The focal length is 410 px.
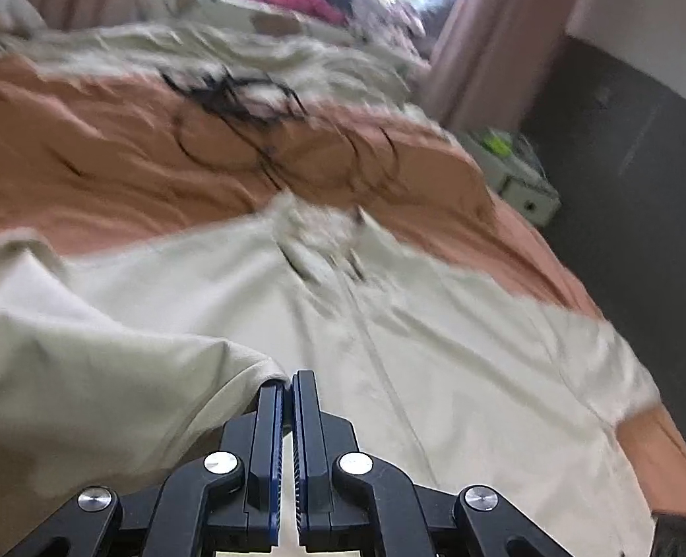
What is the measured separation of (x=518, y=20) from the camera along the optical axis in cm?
135.1

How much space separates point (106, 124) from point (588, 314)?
3.091 ft

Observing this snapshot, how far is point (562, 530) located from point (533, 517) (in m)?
0.05

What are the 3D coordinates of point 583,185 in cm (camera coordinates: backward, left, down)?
(-156.7, -109.8, -40.7)

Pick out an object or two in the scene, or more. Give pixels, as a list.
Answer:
- dark wall [677, 215]
- lifted sleeve [17, 347]

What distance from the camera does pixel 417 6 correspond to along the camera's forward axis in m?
1.65

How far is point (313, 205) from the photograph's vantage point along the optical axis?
60.8cm

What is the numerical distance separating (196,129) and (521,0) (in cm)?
154.4

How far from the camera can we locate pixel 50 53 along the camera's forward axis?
598 millimetres

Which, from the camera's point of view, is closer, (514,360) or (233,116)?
(514,360)

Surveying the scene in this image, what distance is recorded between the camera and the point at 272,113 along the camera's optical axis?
0.61 metres

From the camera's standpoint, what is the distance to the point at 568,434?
434 millimetres

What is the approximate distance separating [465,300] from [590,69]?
5.509 ft

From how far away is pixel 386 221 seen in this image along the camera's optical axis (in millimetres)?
661

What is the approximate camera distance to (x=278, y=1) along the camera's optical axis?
1.26m

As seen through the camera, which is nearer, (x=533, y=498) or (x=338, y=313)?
(x=533, y=498)

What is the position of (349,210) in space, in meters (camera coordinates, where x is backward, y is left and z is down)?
(-0.629, -0.012, -0.106)

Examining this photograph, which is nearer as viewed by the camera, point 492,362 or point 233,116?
point 492,362
